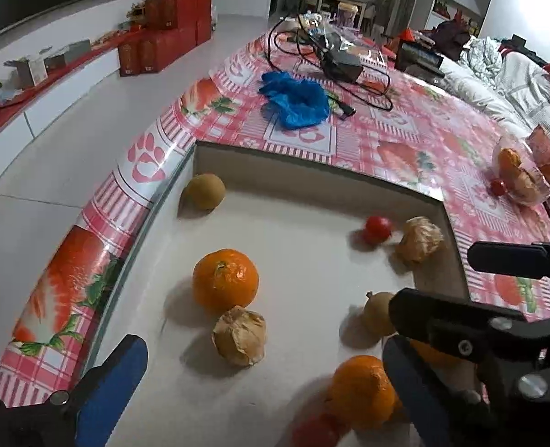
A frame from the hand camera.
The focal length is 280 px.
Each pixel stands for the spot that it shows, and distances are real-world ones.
(1) Quick check: how far is the spot at x=344, y=201 from the spot at x=438, y=176? Roughly is fine. Reply in plain English.
Solution: In the real scene, the spot at x=344, y=201 and the spot at x=438, y=176 are separated by 164 mm, point to point.
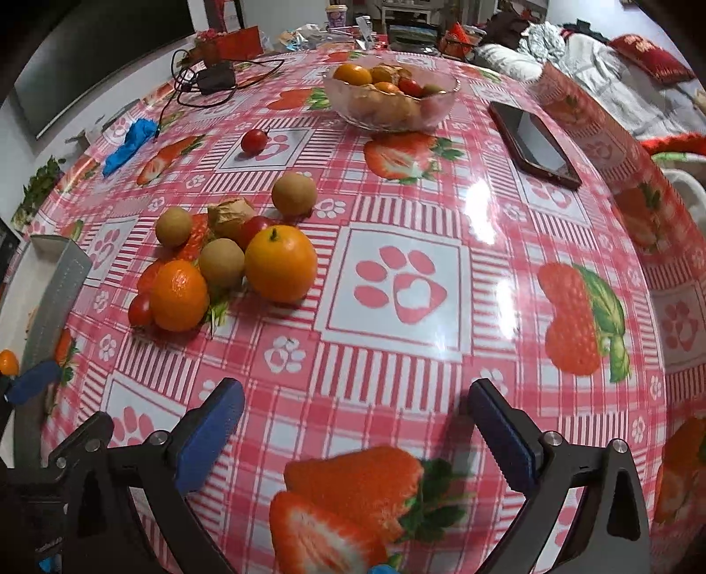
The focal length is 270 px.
(2) Quick check: how far is the spot at x=485, y=454 from the spot at x=454, y=109? Roughly is fine. Reply in plain English.
Solution: In the real scene, the spot at x=485, y=454 and the spot at x=454, y=109 are separated by 321 mm, point to point.
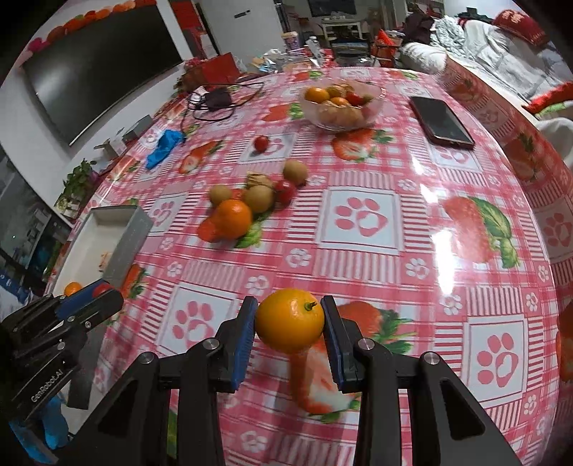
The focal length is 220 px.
(3) Quick check: how far is the spot at x=248, y=95 from the spot at x=357, y=101? Roughly is fine. Reply in plain English.
Solution: In the real scene, the spot at x=248, y=95 and the spot at x=357, y=101 are separated by 338 mm, point to point.
